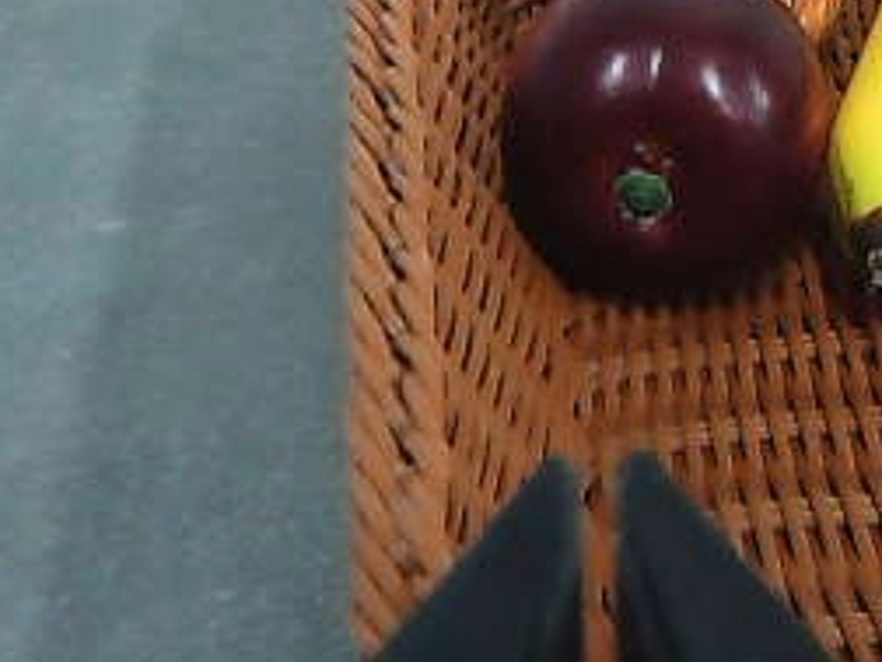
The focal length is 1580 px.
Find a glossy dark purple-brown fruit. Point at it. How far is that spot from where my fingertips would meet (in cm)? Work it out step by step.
Where the fingertips would meet: at (612, 503), depth ≈ 12.3 cm
Glossy dark purple-brown fruit: at (670, 85), depth ≈ 28.8 cm
Forward = object depth − fingertip depth = 28.8 − 12.3 = 16.5 cm
Right of the fingertips ≈ 1.2 cm
Down from the fingertips ≈ -3.6 cm
Straight-line distance = √(forward² + right² + down²) = √(16.5² + 1.2² + (-3.6)²) = 16.9 cm
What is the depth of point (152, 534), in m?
0.283
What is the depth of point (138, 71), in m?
0.422
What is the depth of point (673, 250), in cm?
29.6
